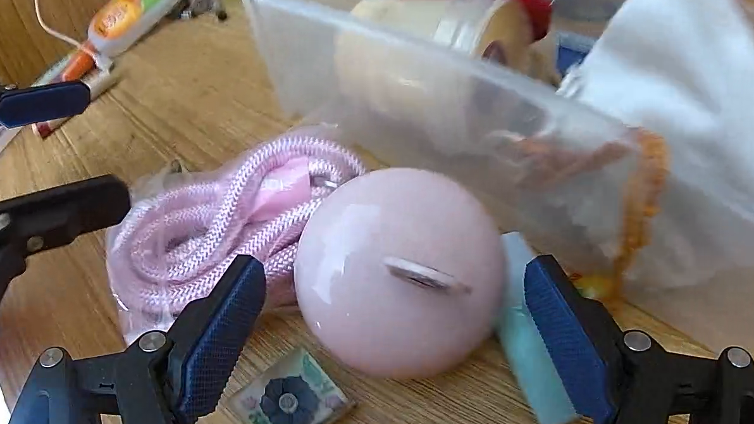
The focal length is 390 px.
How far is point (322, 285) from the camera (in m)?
0.09
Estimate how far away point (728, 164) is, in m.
0.07
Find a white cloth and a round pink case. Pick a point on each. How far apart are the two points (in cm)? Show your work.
White cloth: at (679, 64), depth: about 7.1 cm
Round pink case: at (398, 261), depth: about 9.0 cm
Difference in the image plane: about 8.0 cm
Depth difference = 9.0 - 7.1 = 1.9 cm
Straight-line distance = sqrt(difference in the image plane^2 + depth difference^2) = sqrt(8.0^2 + 1.9^2) = 8.2 cm
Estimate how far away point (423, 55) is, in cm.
10.8
